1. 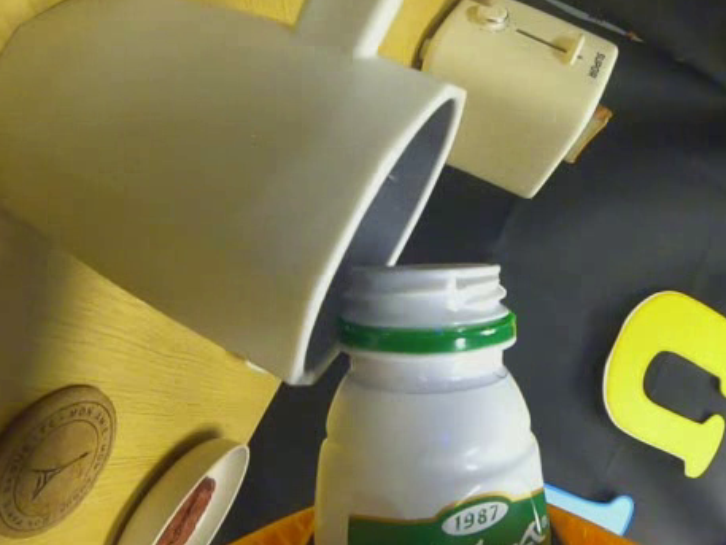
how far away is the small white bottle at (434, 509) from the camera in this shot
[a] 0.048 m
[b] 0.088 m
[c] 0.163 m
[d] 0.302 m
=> [b]
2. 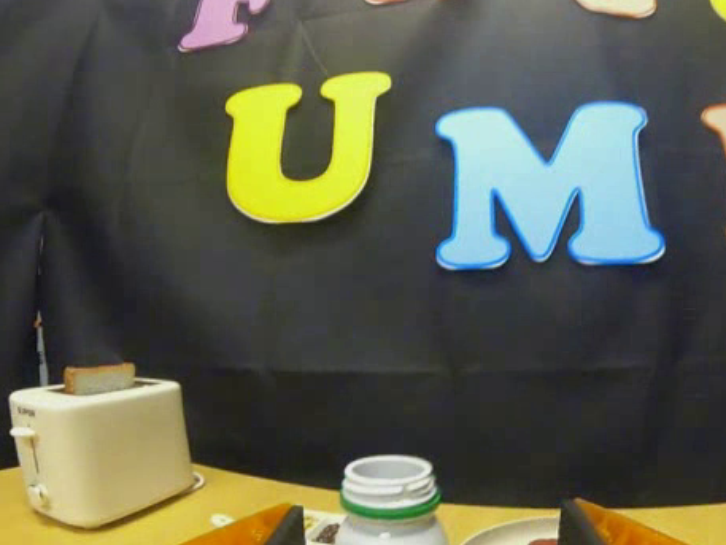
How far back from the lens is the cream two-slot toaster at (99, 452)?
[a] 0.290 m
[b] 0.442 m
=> [b]
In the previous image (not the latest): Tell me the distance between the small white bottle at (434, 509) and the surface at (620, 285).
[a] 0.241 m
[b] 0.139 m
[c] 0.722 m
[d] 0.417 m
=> [c]
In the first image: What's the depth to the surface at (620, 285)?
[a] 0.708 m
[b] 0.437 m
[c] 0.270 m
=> [a]
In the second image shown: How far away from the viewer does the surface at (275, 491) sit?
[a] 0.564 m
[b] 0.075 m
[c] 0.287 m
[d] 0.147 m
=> [a]
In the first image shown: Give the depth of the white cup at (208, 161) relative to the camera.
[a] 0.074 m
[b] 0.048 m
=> [a]
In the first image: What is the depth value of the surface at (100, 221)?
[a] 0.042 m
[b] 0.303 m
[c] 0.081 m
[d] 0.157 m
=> [c]
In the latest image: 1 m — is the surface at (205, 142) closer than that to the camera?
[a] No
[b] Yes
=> [b]
